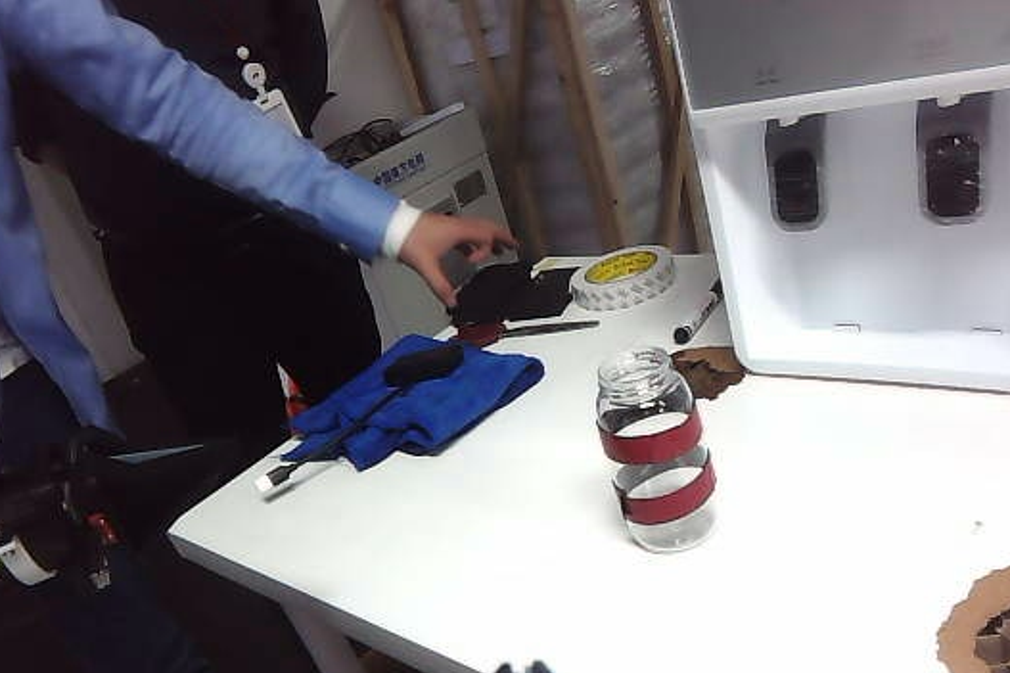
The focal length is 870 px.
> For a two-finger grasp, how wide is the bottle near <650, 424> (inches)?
Around 2.1 inches
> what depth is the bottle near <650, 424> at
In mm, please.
Around 514 millimetres
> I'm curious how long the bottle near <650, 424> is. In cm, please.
Around 13.5 centimetres
